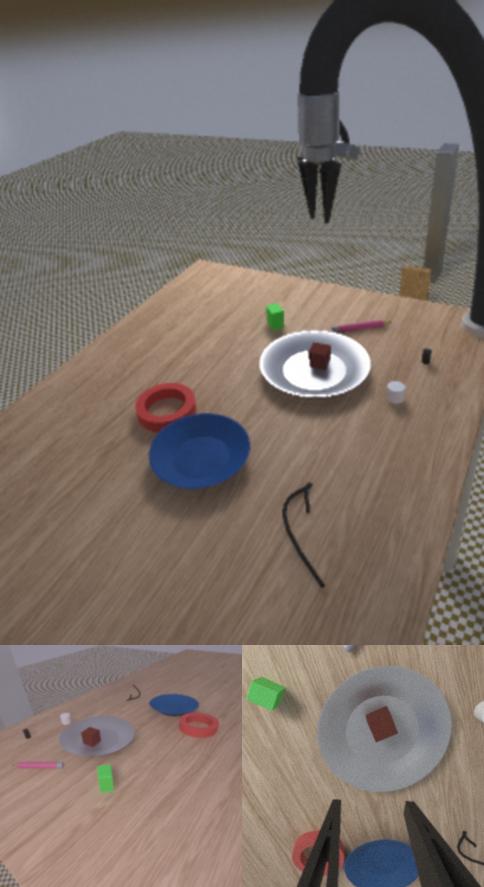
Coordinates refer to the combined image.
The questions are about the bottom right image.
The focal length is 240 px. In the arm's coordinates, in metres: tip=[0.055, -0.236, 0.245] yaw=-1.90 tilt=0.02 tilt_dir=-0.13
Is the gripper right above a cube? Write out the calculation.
Cube: pixel (381, 724)
Where the gripper would land: (356, 693)
Offset right in the picture ≈ 0.038 m
Offset up in the picture ≈ -0.039 m
Picture right, in the arm's axes = (cos(yaw), sin(yaw)) = (cos(-1.90), sin(-1.90)) = (-0.323, -0.946)
Picture up, in the arm's axes = (-sin(yaw), cos(yaw)) = (0.946, -0.323)
Move = offset right × picture right + offset up × picture up = 0.038 × (-0.323, -0.946) + (-0.039) × (0.946, -0.323) = (-0.049, -0.023) m
New position = tip + move = (0.055, -0.236) + (-0.049, -0.023) = (0.006, -0.259) m
Length of the move = √((-0.049)² + (-0.023)²) = 0.054 m
Lined up (within 0.02 m)? 0.054 ≥ 0.02, so no
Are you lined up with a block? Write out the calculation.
Block: pixel (266, 692)
Where the gripper would land: (356, 693)
Offset right in the picture ≈ -0.127 m
Offset up in the picture ≈ 0.003 m
Picture right, in the arm's axes = (cos(yaw), sin(yaw)) = (cos(-1.90), sin(-1.90)) = (-0.323, -0.946)
Picture up, in the arm's axes = (-sin(yaw), cos(yaw)) = (0.946, -0.323)
Move = offset right × picture right + offset up × picture up = -0.127 × (-0.323, -0.946) + 0.003 × (0.946, -0.323) = (0.044, 0.119) m
New position = tip + move = (0.055, -0.236) + (0.044, 0.119) = (0.099, -0.117) m
Length of the move = √(0.044² + 0.119²) = 0.127 m
Lined up (within 0.02 m)? 0.127 ≥ 0.02, so no
